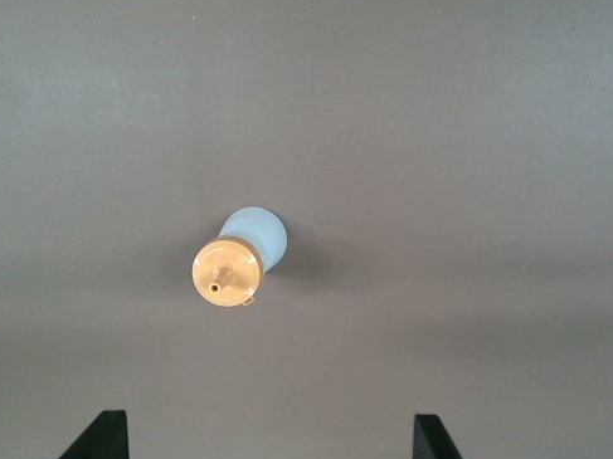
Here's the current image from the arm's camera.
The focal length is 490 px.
the spot at pixel (0, 428) camera range: 579 mm
camera depth of the spot at pixel (72, 254): 542 mm
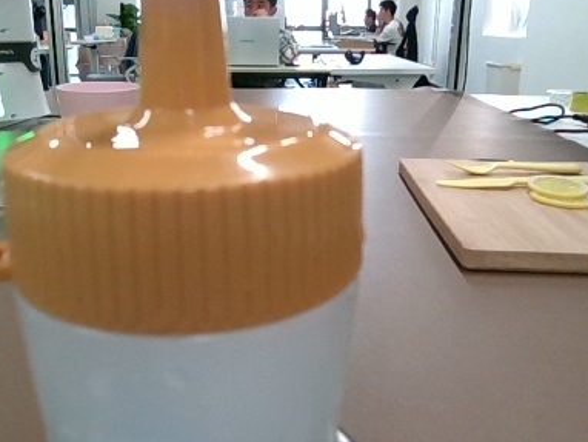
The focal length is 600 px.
the spot at pixel (481, 433) camera range: 273 mm
camera depth of the spot at pixel (536, 120): 1248 mm
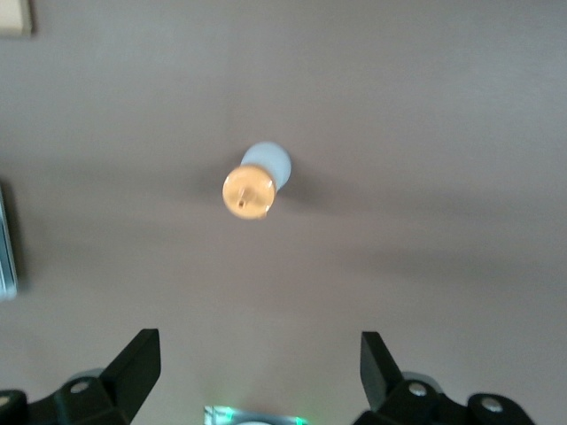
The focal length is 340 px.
the spot at pixel (171, 39) camera range: 454 mm
camera depth of the spot at pixel (402, 116): 462 mm
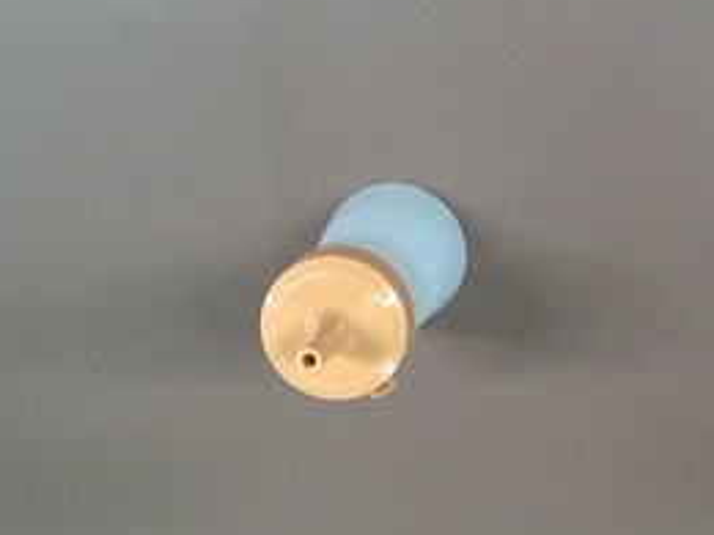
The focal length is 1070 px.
the spot at pixel (289, 465) camera range: 565 mm
camera depth of the spot at pixel (693, 259): 507 mm
